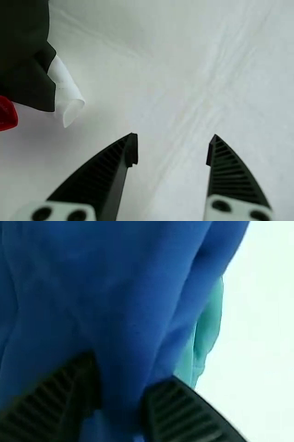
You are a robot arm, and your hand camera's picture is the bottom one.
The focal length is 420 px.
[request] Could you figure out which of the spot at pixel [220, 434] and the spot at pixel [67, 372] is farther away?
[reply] spot at pixel [67, 372]
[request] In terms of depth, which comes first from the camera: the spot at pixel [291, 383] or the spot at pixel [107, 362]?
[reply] spot at pixel [107, 362]
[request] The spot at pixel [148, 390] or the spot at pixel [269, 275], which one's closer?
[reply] spot at pixel [148, 390]
